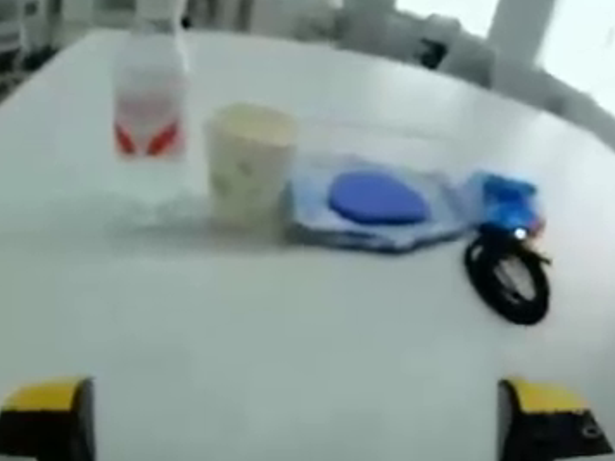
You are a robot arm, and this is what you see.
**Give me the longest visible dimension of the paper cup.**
Roughly 95 millimetres.

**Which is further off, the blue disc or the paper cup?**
The blue disc.

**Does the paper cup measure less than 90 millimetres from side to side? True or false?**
true

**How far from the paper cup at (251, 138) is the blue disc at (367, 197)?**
Close to 144 millimetres.

